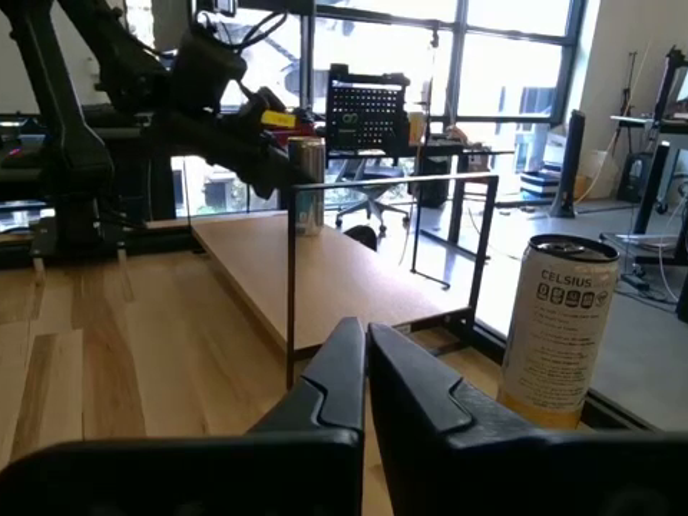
Operator: Can you tell how far the surface at (x=349, y=80) is from the camera?
Robot: 236.8 cm
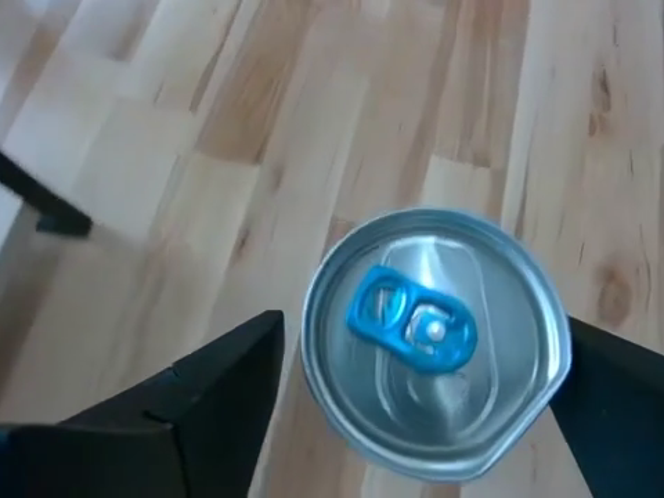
Operator: Can you tell how far the surface at (x=584, y=191) is from the camera?
Robot: 23.9 cm
